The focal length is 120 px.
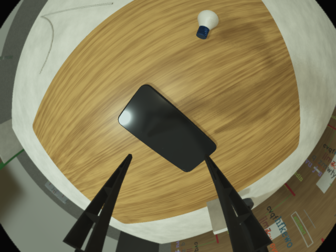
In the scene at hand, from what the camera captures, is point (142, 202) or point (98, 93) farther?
point (142, 202)

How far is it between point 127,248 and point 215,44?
2.14 meters

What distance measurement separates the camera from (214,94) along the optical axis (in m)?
0.16

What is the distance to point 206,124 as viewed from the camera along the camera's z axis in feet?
0.56

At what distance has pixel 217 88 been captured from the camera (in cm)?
15.2

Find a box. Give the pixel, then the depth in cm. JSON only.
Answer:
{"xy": [217, 216], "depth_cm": 19.5}

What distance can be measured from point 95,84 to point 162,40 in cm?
11.5

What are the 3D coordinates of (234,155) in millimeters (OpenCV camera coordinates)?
(122, 54, 192)

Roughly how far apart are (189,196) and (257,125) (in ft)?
0.66

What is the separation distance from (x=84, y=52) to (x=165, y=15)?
132 millimetres

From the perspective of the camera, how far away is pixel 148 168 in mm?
203

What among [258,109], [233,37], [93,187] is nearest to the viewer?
[233,37]

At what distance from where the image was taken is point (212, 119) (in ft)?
0.55

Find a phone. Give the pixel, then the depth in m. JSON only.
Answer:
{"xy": [165, 129], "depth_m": 0.167}

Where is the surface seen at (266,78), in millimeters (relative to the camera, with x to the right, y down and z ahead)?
(163, -78, 141)

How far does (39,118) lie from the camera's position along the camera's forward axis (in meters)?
0.17

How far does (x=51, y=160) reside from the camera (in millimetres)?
218

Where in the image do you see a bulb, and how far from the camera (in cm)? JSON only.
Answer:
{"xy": [206, 23], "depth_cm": 10.2}

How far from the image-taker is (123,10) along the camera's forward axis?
0.11 m

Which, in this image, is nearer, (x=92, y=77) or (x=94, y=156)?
(x=92, y=77)
